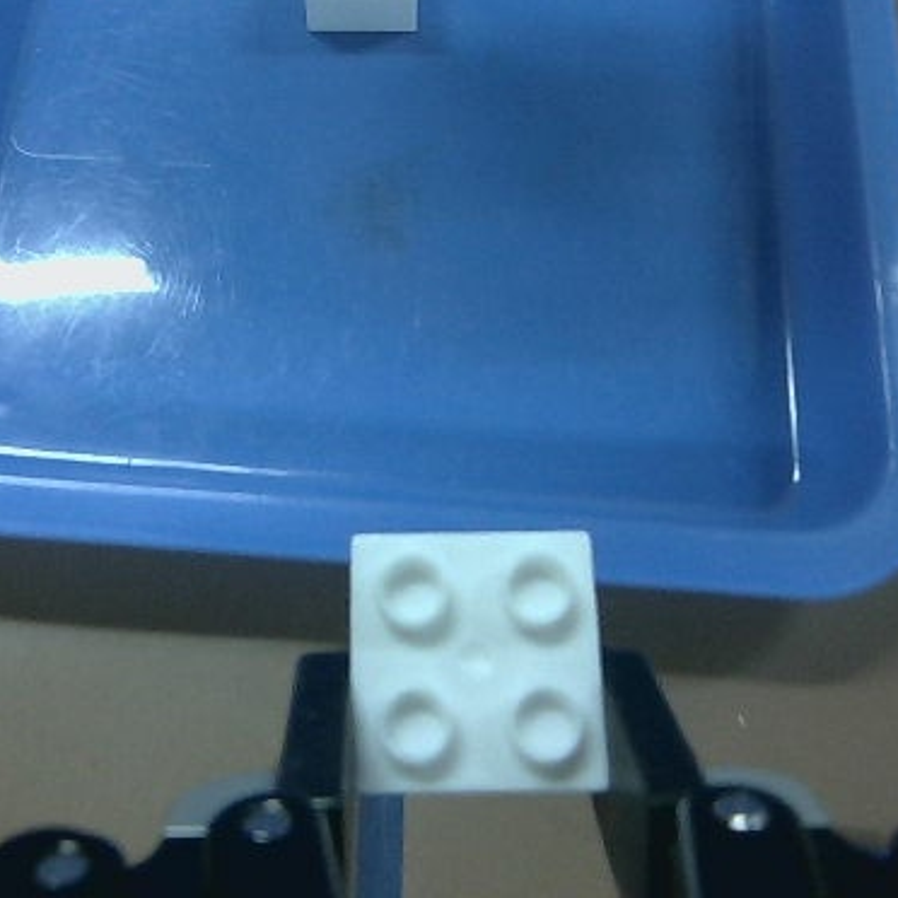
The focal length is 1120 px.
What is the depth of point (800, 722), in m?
0.26
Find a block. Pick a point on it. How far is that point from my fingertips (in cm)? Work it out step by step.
Where the fingertips would meet: pixel (471, 723), depth: about 16.0 cm
Block: pixel (476, 679), depth: about 14.2 cm
Forward = object depth - fingertip depth = 14.2 - 16.0 = -1.8 cm
Right of the fingertips: about -0.1 cm
Down from the fingertips: about -1.2 cm
Total distance = sqrt(forward^2 + right^2 + down^2) = sqrt((-1.8)^2 + (-0.1)^2 + (-1.2)^2) = 2.2 cm
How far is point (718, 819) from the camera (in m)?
0.11
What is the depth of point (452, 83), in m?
0.32
